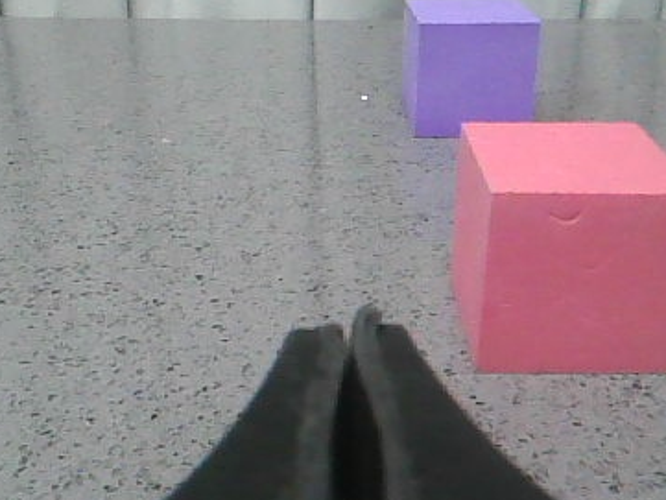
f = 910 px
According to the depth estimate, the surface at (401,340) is 108mm from the camera.
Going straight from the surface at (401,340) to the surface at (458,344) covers 189mm.
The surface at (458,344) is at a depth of 293mm.
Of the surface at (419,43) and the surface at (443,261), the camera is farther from the surface at (419,43).
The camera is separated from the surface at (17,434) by 253mm.
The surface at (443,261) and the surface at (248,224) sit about 82mm from each other.
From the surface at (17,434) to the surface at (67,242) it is 115mm.
